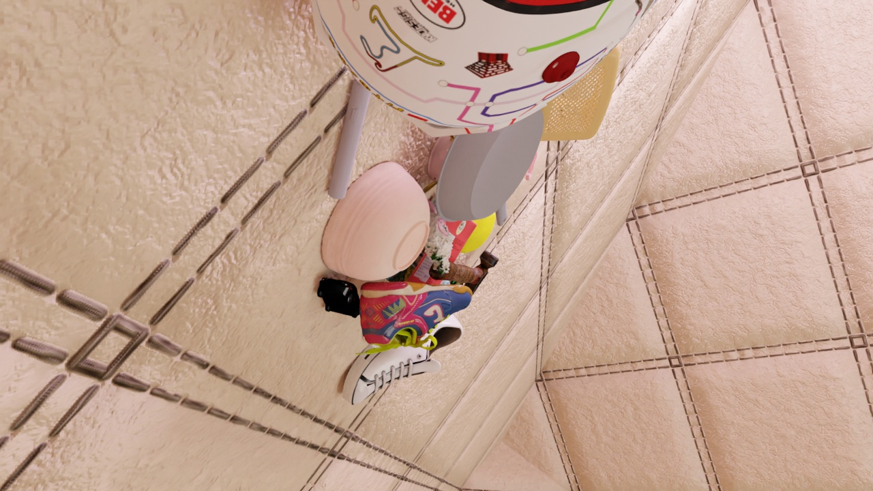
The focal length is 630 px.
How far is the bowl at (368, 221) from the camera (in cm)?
74.9
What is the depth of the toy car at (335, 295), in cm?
77.9
